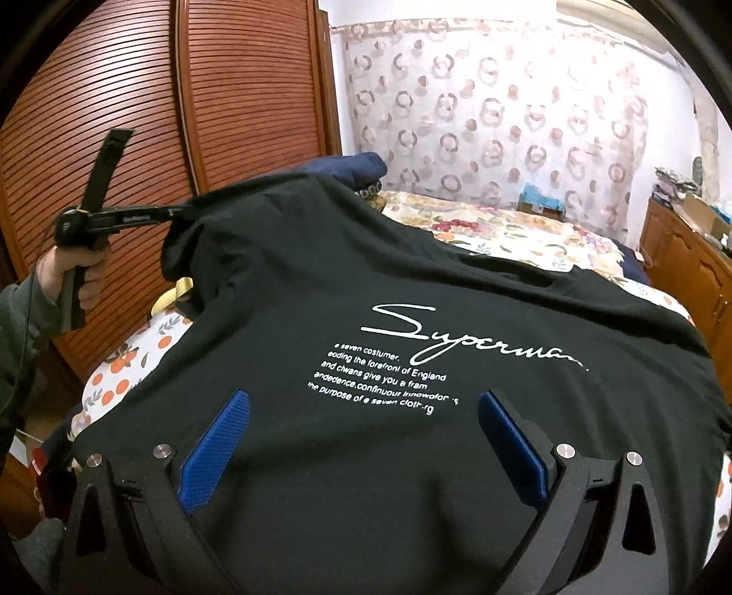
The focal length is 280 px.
Depth check: is the point at (285, 112) in front of the point at (480, 206) from the camera's point of view? Reply YES or NO. -> YES
Depth check: is the point at (279, 84) in front of the point at (396, 96) from the camera's point of view? Reply YES or NO. -> YES
Depth check: is the point at (538, 485) in front of the point at (134, 284) from the camera's point of view? Reply YES or NO. -> YES
How far do you reckon the point at (134, 284) is from the point at (279, 84)? Give it in cm. -> Roughly 94.9 cm in a straight line.
what depth is the point at (359, 134) at
Give it in cm. -> 201.3 cm from the camera.
